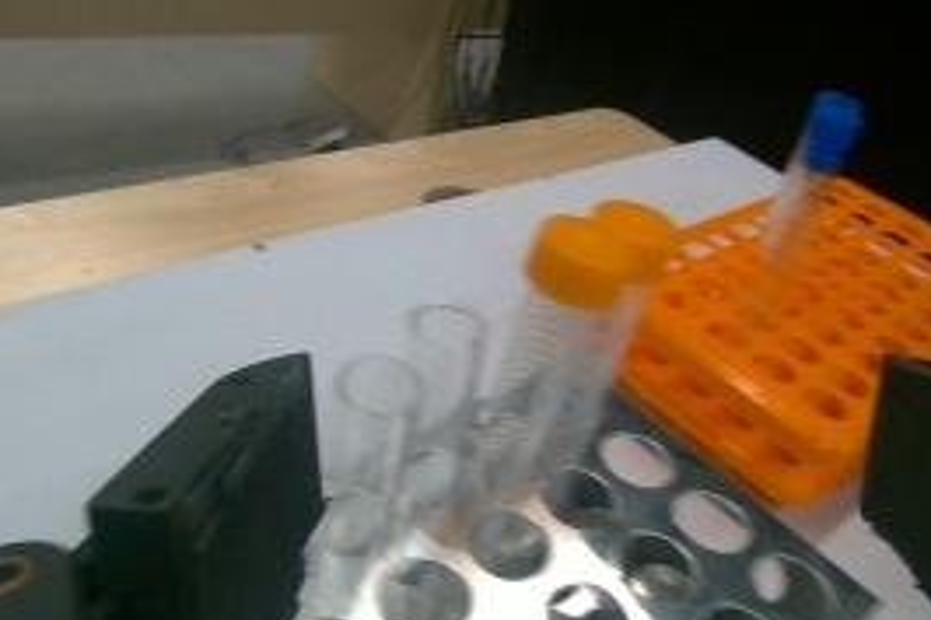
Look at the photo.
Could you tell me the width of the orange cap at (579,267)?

That'd be about 0.020 metres.

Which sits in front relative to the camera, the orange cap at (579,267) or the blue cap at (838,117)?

The orange cap is in front.

